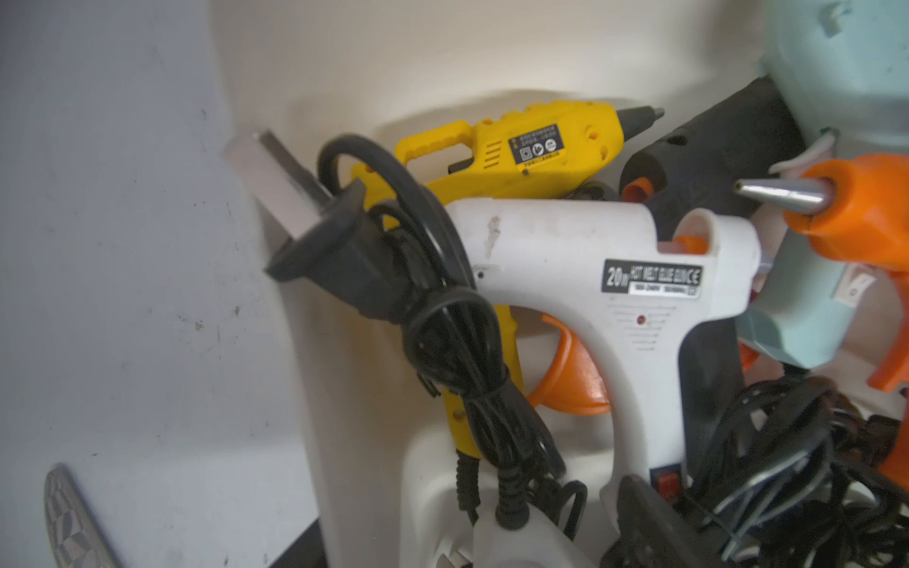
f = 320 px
The gap between the jaw tips and the yellow gun at 530,142 is about four inches.
